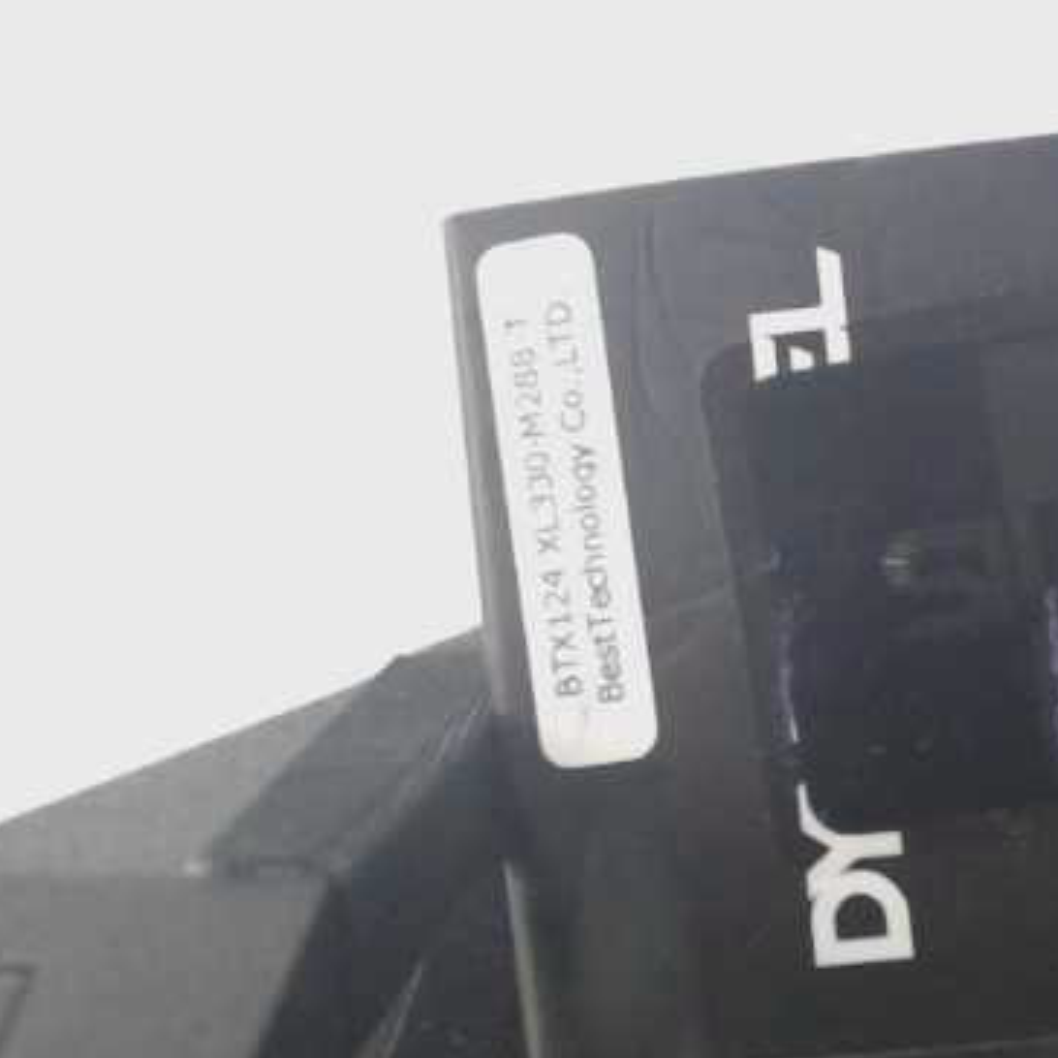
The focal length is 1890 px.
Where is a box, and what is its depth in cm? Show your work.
Position in the image: (847, 606)
Edge pixels: (799, 165), (900, 1049)
Apparent size = √((900 − 799)² + (1049 − 165)²) = 890 px
True size ≈ 5.8 cm
Depth = focal length × true size / apparent size = 1890 × 5.8 / 890 = 12.3 cm
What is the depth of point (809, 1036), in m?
0.12
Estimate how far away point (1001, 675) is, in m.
0.12
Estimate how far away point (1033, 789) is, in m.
0.12
